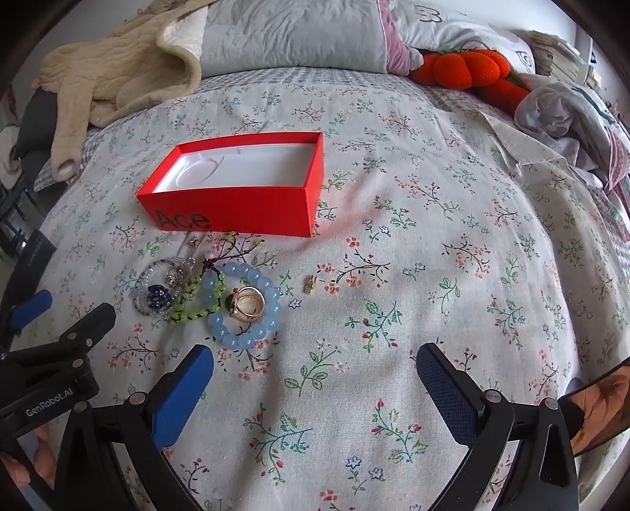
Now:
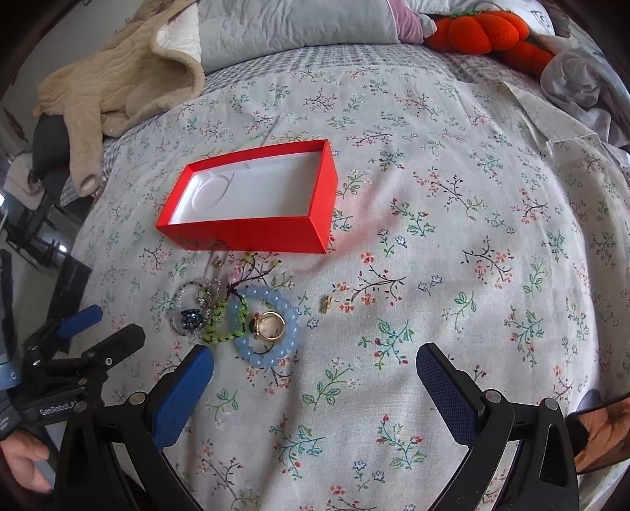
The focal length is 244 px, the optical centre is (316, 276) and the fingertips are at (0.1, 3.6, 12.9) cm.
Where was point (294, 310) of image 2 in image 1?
[275, 289]
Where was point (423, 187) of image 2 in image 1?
[404, 189]
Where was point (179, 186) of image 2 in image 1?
[166, 164]
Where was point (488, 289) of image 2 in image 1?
[469, 278]
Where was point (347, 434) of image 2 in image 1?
[338, 423]
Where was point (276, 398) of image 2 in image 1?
[252, 385]
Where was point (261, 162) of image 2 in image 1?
[253, 148]
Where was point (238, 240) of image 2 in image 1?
[223, 215]
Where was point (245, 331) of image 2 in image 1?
[220, 307]
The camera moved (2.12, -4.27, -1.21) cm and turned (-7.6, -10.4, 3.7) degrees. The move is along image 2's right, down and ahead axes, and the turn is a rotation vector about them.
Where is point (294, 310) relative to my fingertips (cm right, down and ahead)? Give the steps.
Same point in image 1: (275, 289)
Lens distortion: small
Corrected for the turn = (275, 289) rotated by (7.6, 10.4, -3.7) degrees = (320, 258)
Disparity in y = 258 - 310 = -52 px
Pixels from centre = 258 - 276 = -18 px
Depth = (focal length * move down - pixels from centre * move ahead) / disparity = (244 * (-4.27) - (-18) * (-1.21)) / (-52) = (-1041.88 - 21.78) / (-52) = -1063.66 / (-52) = 20.5 cm
Right of the camera = (x - centre x) * depth / focal length = (294 - 316) * 20.5 / 244 = -1.8 cm
Down from the camera = (y - centre y) * depth / focal length = (310 - 276) * 20.5 / 244 = 2.9 cm
Offset = (right, down, depth) - fingertips = (-1.8, 2.9, 20.5) - (0.1, 3.6, 12.9) = (-1.9, -0.7, 7.6) cm
Between the fingers? no
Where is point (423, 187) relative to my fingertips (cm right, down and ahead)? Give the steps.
Same point in image 1: (404, 189)
Lens distortion: large, but it has little effect on this depth
Corrected for the turn = (404, 189) rotated by (7.6, 10.4, -3.7) degrees = (458, 132)
Disparity in y = 132 - 187 = -55 px
Pixels from centre = 132 - 276 = -144 px
Depth = (focal length * move down - pixels from centre * move ahead) / disparity = (244 * (-4.27) - (-144) * (-1.21)) / (-55) = (-1041.88 - 174.24) / (-55) = -1216.12 / (-55) = 22.1 cm
Right of the camera ~ 11.1 cm
Down from the camera ~ -9.2 cm
Offset = (right, down, depth) - fingertips = (11.1, -9.2, 22.1) - (0.1, 3.6, 12.9) = (11.0, -12.8, 9.2) cm
Between the fingers? no
